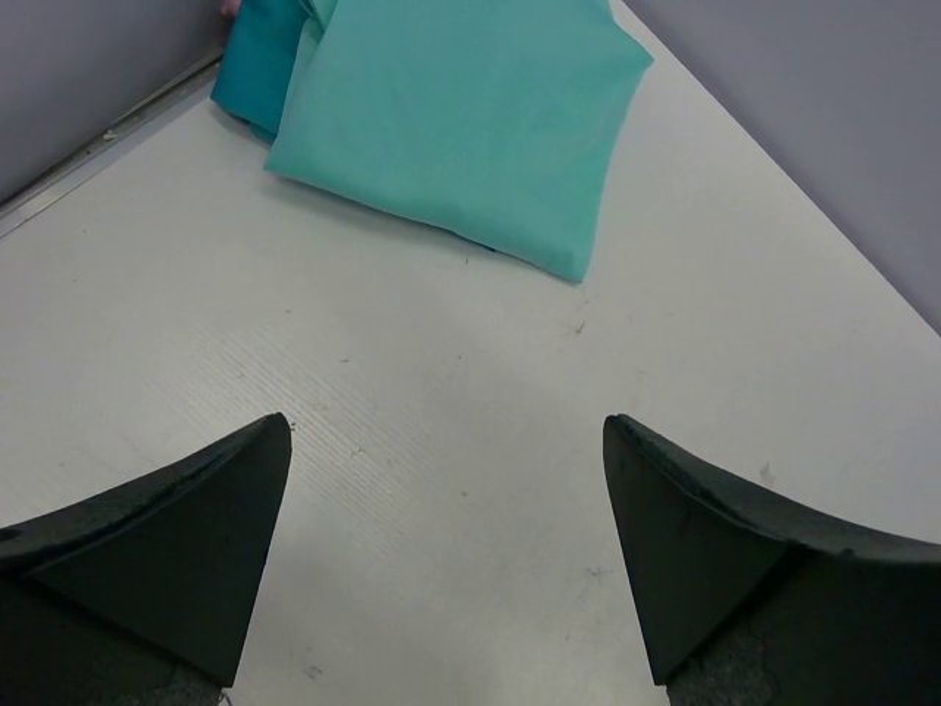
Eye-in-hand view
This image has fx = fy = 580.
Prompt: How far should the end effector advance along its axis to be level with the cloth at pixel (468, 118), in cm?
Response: 26.6 cm

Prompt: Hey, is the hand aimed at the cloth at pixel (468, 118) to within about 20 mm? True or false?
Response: false

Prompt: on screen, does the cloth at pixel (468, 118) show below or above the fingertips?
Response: above

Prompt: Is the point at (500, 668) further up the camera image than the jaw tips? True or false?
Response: false

